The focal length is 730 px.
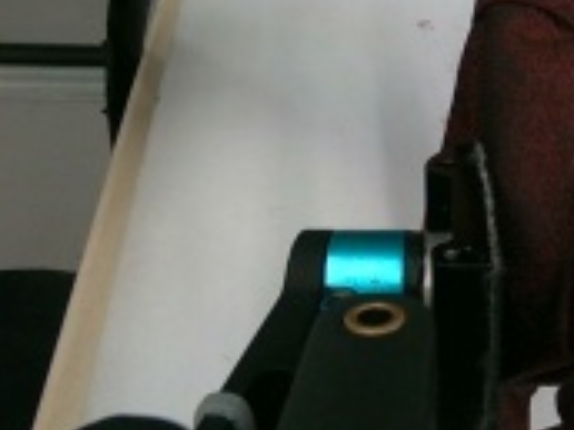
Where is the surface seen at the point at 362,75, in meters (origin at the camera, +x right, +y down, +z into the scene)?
(0.041, -0.077, 0.395)

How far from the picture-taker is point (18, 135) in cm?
133.5

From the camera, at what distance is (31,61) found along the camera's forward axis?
1.464 m

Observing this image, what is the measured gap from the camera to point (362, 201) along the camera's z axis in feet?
1.067

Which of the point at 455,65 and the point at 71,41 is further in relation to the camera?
the point at 71,41

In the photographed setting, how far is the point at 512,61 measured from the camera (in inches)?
3.49

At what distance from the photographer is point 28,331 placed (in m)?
0.475

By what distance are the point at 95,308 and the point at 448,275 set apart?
0.773ft

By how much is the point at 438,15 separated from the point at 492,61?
0.371 metres

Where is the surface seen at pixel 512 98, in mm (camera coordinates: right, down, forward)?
(29, -15, 89)

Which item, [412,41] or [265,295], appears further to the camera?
[412,41]

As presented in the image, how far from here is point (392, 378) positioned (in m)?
0.062

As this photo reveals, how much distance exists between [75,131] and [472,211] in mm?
1316

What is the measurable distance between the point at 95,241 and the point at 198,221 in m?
0.041

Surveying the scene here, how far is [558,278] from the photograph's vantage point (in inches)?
3.38

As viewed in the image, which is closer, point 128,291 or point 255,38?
point 128,291

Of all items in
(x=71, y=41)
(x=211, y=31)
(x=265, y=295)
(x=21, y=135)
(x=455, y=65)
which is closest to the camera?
(x=265, y=295)

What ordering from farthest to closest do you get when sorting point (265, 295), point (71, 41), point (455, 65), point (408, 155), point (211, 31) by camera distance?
point (71, 41)
point (211, 31)
point (455, 65)
point (408, 155)
point (265, 295)

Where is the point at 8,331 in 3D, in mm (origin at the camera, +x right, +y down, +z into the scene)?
(-158, 67, 473)

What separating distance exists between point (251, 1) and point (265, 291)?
22.8 cm

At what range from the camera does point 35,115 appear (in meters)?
1.373

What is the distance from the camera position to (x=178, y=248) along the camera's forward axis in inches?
12.34
